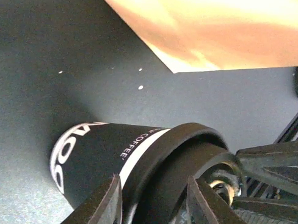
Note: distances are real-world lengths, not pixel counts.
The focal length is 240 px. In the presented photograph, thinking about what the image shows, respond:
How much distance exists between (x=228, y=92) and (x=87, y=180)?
0.261 metres

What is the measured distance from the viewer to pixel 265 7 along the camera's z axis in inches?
5.27

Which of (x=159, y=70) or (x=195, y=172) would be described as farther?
(x=159, y=70)

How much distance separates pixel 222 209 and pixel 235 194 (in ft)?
0.202

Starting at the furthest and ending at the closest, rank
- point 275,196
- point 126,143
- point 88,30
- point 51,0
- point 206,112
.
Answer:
point 275,196 > point 206,112 > point 88,30 > point 51,0 > point 126,143

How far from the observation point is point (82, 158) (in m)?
0.144

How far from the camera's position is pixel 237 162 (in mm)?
124

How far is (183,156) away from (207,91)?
0.701 ft

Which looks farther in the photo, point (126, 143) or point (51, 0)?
point (51, 0)

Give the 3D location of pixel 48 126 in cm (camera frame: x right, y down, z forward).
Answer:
(-7.7, 1.1, 18.4)

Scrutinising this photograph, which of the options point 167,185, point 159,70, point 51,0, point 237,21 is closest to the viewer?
point 167,185

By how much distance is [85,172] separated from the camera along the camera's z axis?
0.135m

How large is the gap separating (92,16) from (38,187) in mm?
142

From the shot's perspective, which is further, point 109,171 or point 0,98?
point 0,98

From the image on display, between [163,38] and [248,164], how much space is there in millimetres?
129

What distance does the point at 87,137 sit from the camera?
6.21 inches

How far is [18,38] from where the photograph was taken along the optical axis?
0.164m

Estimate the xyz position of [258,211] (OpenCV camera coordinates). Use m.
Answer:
(0.051, 0.046, 0.110)

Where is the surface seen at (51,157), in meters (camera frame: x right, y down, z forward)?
(-0.072, 0.034, 0.180)

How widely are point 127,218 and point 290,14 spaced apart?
0.136 m

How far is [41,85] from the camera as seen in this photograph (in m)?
0.177

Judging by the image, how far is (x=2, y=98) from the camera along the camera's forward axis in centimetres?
16.3

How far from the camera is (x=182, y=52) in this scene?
0.705ft
